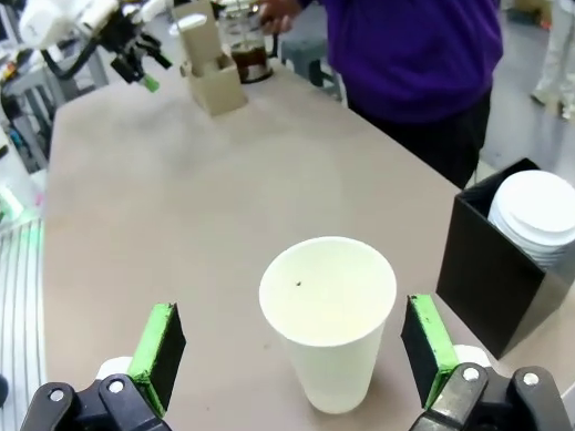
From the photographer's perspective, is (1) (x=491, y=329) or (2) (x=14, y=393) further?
(2) (x=14, y=393)

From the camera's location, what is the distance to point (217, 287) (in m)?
0.481

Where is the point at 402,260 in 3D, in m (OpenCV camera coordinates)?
(0.137, 0.054, 0.467)

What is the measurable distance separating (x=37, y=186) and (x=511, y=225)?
107.4cm

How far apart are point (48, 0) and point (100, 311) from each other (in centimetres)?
57.5

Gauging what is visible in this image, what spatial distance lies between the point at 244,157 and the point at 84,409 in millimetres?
608

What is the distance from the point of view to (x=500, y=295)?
0.322 metres

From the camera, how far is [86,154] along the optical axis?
0.784m

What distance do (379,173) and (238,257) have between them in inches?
9.60

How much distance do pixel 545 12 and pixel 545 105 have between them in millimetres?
2231

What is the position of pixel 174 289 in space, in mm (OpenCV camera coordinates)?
(-141, 93, 487)

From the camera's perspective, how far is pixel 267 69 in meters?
0.911

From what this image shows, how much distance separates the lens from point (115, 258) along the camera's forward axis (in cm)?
54.0

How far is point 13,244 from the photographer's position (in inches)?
32.44

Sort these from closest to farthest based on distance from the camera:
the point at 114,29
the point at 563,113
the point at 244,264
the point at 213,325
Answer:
1. the point at 213,325
2. the point at 244,264
3. the point at 114,29
4. the point at 563,113

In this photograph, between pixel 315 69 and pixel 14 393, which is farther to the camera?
pixel 315 69

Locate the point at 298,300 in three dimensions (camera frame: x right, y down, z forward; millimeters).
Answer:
(9, 67, 312)

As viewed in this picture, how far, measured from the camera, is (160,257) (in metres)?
0.531

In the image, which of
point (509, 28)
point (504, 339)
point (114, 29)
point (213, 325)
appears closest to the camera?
point (504, 339)

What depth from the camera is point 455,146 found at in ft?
2.357

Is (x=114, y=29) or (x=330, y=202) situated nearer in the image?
(x=330, y=202)

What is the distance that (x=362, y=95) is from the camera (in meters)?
0.741

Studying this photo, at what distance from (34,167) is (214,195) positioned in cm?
236.6
